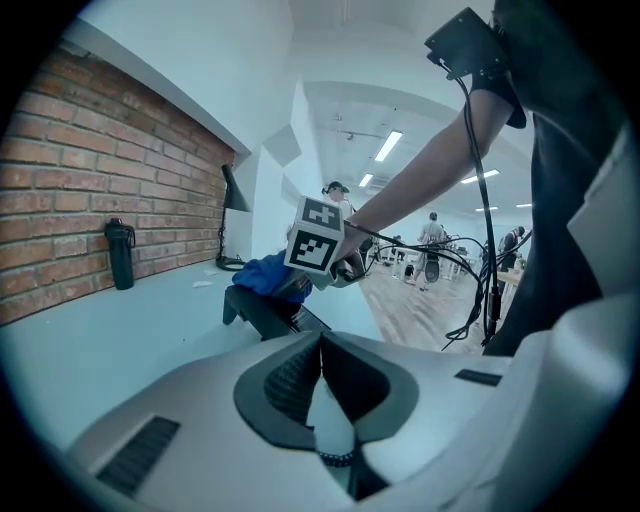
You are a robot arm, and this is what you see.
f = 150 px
Give the depth of point (408,138) relative to the camera. In centimetres, please. Number only.
Answer:
248.6
Find the distance between point (301,278) and the camera. In centimetres, please. Number only.
Answer:
23.3
How far are point (291,274) and point (439,313) from each other (centimetres)? Number only.
Answer:
304.9
Please tell me the depth of point (291,274) as seen from the camera. In centimetres, please. Number only.
Answer:
25.0
So how far away from us is point (301,255) in this picture (centimetres)? Number only.
Answer:
19.2
What's the camera's distance to point (450,201) (centimetres)? Number only.
Answer:
425.5
What's the range from the camera to point (439,313) (centimetres)? Number only.
Answer:
217.0
